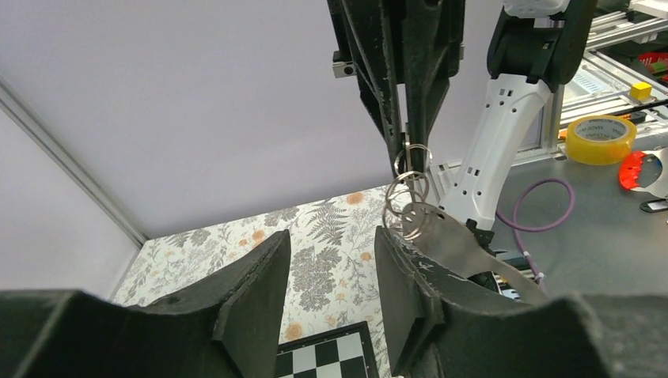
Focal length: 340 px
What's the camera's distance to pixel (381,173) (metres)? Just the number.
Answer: 0.791
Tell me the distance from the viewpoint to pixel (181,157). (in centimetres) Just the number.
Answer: 76.5
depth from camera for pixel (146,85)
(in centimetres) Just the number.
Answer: 65.9
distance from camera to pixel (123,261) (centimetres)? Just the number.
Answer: 85.7
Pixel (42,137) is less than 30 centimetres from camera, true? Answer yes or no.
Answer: No.
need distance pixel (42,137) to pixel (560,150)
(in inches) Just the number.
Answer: 42.6
